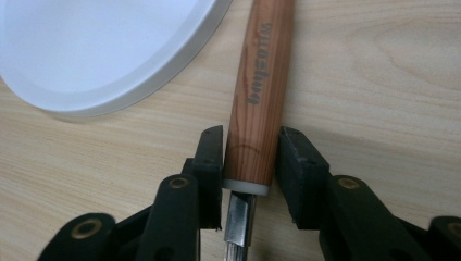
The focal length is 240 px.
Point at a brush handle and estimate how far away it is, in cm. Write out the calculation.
Position in the image: (264, 59)
Opposite edges: (235, 91), (283, 98)
Apparent size = √((283 - 235)² + (98 - 91)²) = 49 px
Real size ≈ 1.8 cm
Depth = focal length · real size / apparent size = 240 · 1.8 / 49 = 8.8 cm
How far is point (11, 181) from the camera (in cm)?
16.5
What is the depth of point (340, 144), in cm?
10.5
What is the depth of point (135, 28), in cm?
14.0
